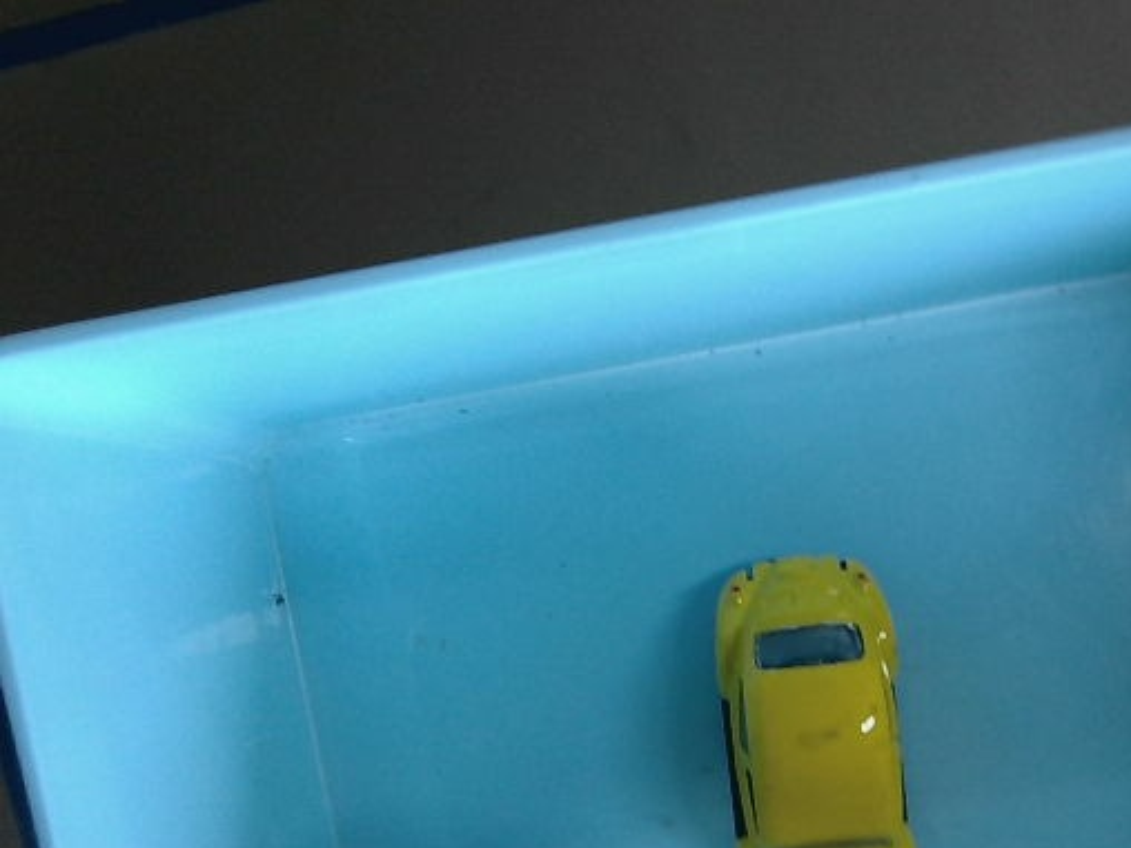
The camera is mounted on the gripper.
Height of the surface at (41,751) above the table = 0.093 metres
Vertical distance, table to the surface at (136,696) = 0.065 metres
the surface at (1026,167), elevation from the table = 0.102 metres
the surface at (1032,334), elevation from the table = 0.000 metres
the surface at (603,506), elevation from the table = 0.000 metres
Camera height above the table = 0.283 metres
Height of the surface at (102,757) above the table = 0.078 metres
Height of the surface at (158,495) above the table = 0.046 metres
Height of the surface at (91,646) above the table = 0.076 metres
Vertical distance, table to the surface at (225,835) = 0.044 metres
